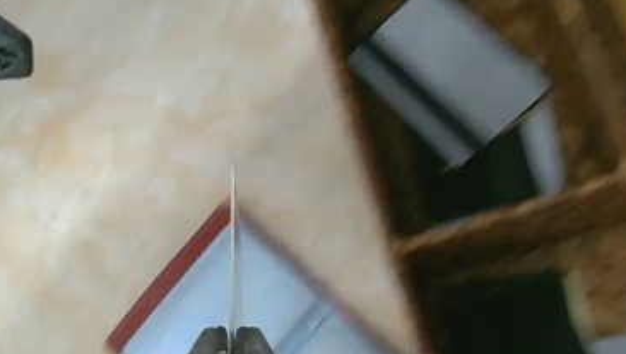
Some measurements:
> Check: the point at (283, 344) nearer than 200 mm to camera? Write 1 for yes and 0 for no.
0
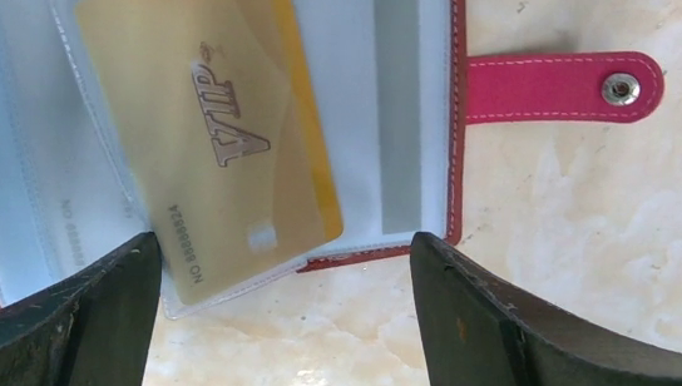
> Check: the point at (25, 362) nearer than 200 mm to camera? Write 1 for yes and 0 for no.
1
